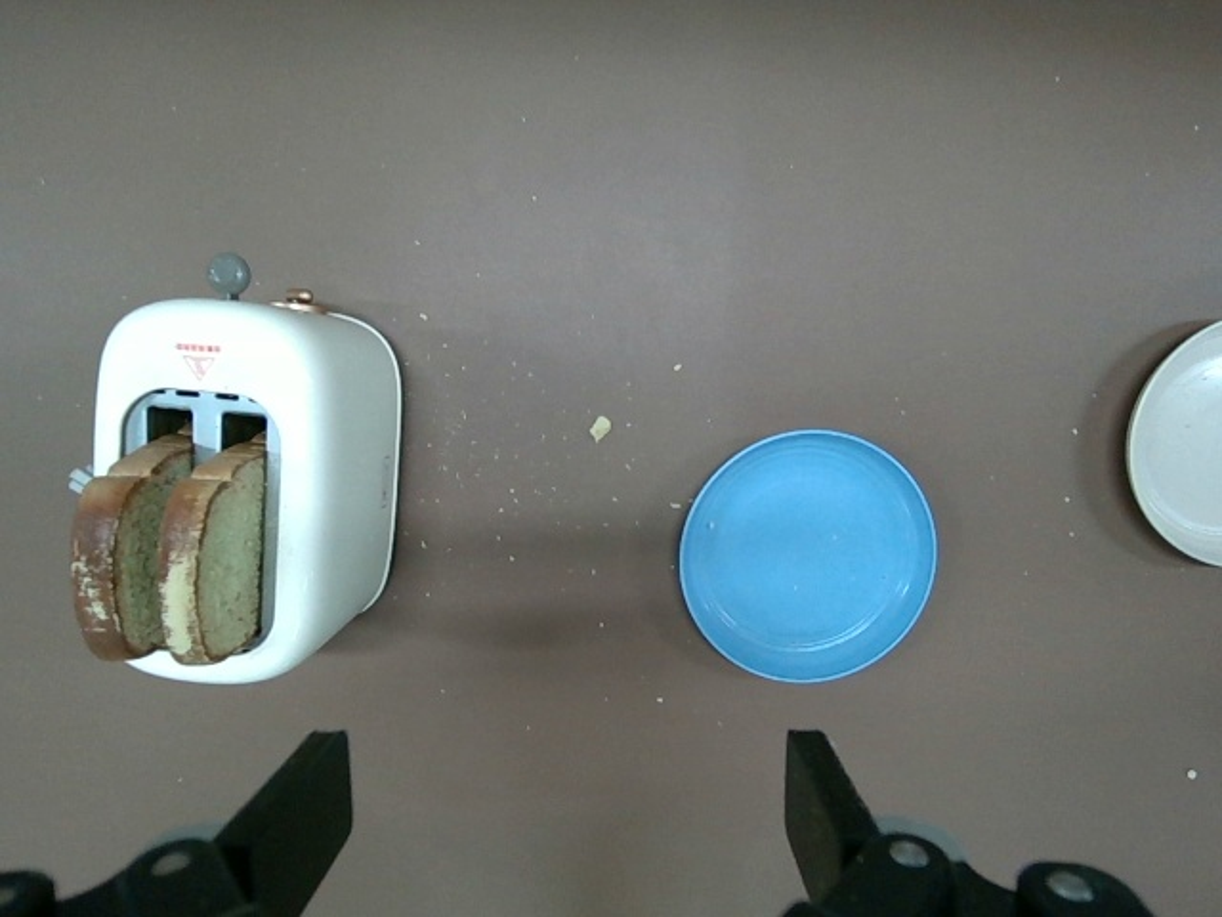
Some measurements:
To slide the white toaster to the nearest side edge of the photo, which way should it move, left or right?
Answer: Left.
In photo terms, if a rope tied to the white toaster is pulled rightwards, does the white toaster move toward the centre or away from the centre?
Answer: Toward the centre.
